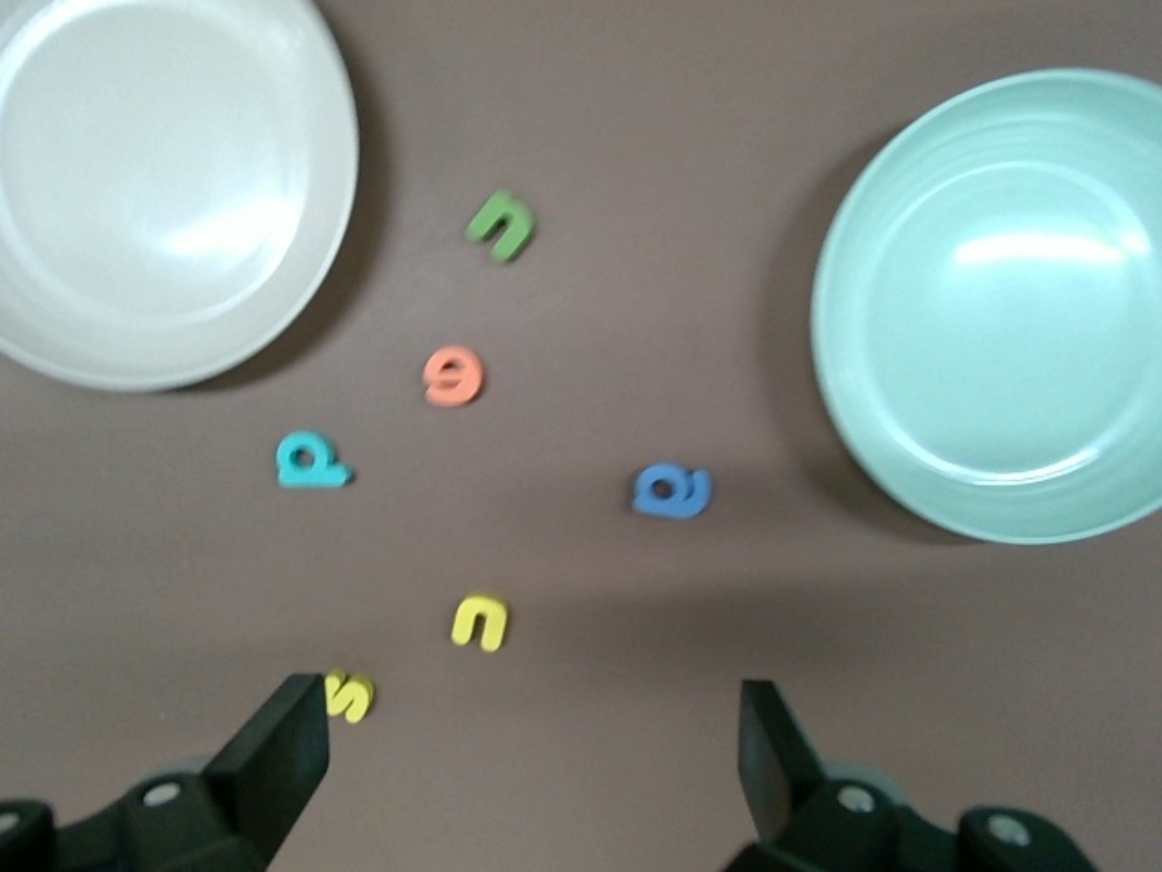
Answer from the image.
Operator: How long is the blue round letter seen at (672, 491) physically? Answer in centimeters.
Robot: Somewhere around 3.6 centimeters.
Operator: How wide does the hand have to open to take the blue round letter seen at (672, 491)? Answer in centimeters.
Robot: Around 2.5 centimeters, I'd say.
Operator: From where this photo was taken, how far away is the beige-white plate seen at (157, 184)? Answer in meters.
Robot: About 0.313 meters from the camera.
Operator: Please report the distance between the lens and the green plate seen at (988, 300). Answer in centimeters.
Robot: It's 31.7 centimeters away.
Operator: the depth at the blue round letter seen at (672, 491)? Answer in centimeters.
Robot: About 32.9 centimeters from the camera.
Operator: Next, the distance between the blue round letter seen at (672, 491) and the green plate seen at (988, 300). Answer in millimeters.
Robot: Looks like 168 millimeters.
